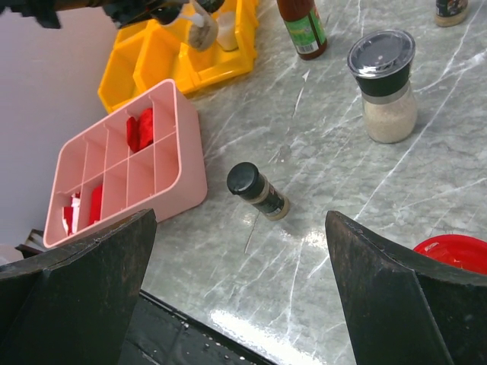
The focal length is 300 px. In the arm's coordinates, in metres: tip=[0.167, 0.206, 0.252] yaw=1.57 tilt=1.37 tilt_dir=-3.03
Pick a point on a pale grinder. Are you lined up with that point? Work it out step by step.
Pale grinder: pixel (382, 87)
Spot straight below the gripper: (348, 283)
Error right in the picture ≈ 0.081 m
Error up in the picture ≈ 0.170 m
Picture right, in the arm's axes = (cos(yaw), sin(yaw)) = (cos(1.57), sin(1.57)) = (0.001, 1.000)
Picture up, in the arm's axes = (-sin(yaw), cos(yaw)) = (-1.000, 0.001)
Move = error right × picture right + error up × picture up = 0.081 × (0.001, 1.000) + 0.170 × (-1.000, 0.001) = (-0.170, 0.081) m
Goal = tip + move = (0.167, 0.206) + (-0.170, 0.081) = (-0.003, 0.287) m
Distance to move = √((-0.170)² + 0.081²) = 0.188 m
Lined up (within 0.02 m)? 0.188 ≥ 0.02, so no
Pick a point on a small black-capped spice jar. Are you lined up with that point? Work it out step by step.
Small black-capped spice jar: pixel (259, 192)
Spot straight below the gripper: (348, 283)
Error right in the picture ≈ -0.070 m
Error up in the picture ≈ 0.094 m
Picture right, in the arm's axes = (cos(yaw), sin(yaw)) = (cos(1.57), sin(1.57)) = (0.001, 1.000)
Picture up, in the arm's axes = (-sin(yaw), cos(yaw)) = (-1.000, 0.001)
Move = error right × picture right + error up × picture up = -0.070 × (0.001, 1.000) + 0.094 × (-1.000, 0.001) = (-0.094, -0.070) m
Goal = tip + move = (0.167, 0.206) + (-0.094, -0.070) = (0.073, 0.136) m
Distance to move = √((-0.094)² + (-0.070)²) = 0.117 m
Lined up (within 0.02 m)? 0.117 ≥ 0.02, so no
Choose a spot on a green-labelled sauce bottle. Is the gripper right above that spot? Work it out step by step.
Green-labelled sauce bottle: pixel (304, 29)
Spot straight below the gripper: (348, 283)
Error right in the picture ≈ -0.001 m
Error up in the picture ≈ 0.366 m
Picture right, in the arm's axes = (cos(yaw), sin(yaw)) = (cos(1.57), sin(1.57)) = (0.001, 1.000)
Picture up, in the arm's axes = (-sin(yaw), cos(yaw)) = (-1.000, 0.001)
Move = error right × picture right + error up × picture up = -0.001 × (0.001, 1.000) + 0.366 × (-1.000, 0.001) = (-0.366, -0.001) m
Goal = tip + move = (0.167, 0.206) + (-0.366, -0.001) = (-0.199, 0.205) m
Distance to move = √((-0.366)² + (-0.001)²) = 0.366 m
Lined up (within 0.02 m)? 0.366 ≥ 0.02, so no
